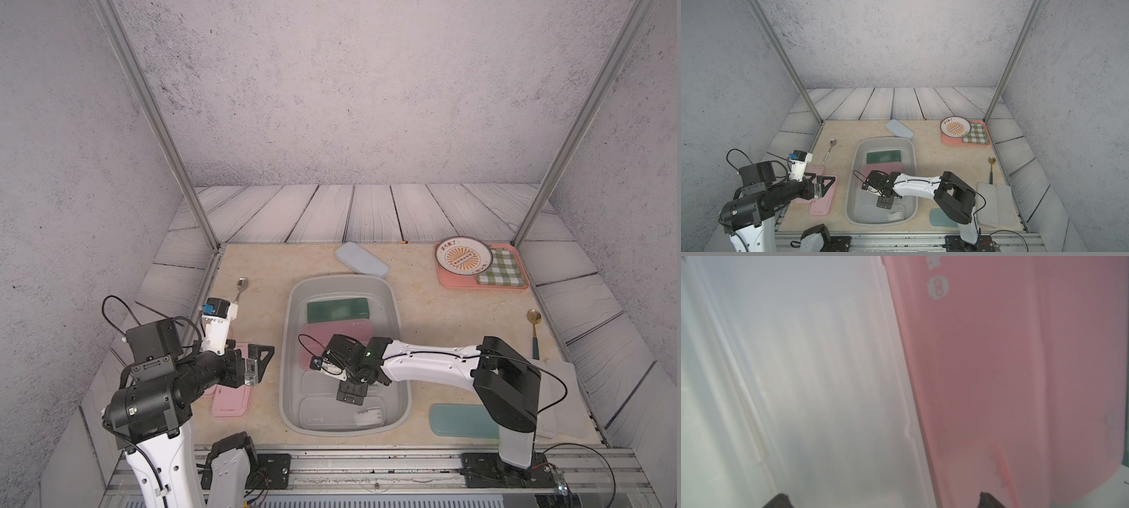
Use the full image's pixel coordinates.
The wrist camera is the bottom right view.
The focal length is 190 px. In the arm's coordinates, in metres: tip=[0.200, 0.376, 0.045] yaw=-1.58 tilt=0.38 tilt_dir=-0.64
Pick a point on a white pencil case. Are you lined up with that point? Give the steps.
White pencil case: pixel (796, 354)
Going straight down, the gripper lands at: (877, 471)
Offset right in the picture ≈ -0.042 m
Offset up in the picture ≈ 0.064 m
Picture right, in the arm's axes = (cos(yaw), sin(yaw)) = (cos(-1.58), sin(-1.58)) = (-0.009, -1.000)
Picture up, in the arm's axes = (-sin(yaw), cos(yaw)) = (1.000, -0.009)
Move = offset right × picture right + offset up × picture up = -0.042 × (-0.009, -1.000) + 0.064 × (1.000, -0.009) = (0.064, 0.041) m
Goal = tip + move = (0.200, 0.376) + (0.064, 0.041) = (0.264, 0.417) m
Distance to move = √(0.064² + 0.041²) = 0.076 m
Lined up (within 0.02 m)? 0.076 ≥ 0.02, so no
